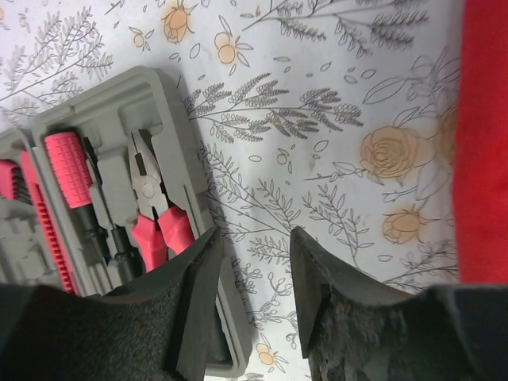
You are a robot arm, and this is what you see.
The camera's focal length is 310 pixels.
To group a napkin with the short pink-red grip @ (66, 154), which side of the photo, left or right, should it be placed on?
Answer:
Left
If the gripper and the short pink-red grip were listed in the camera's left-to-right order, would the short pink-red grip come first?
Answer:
Yes
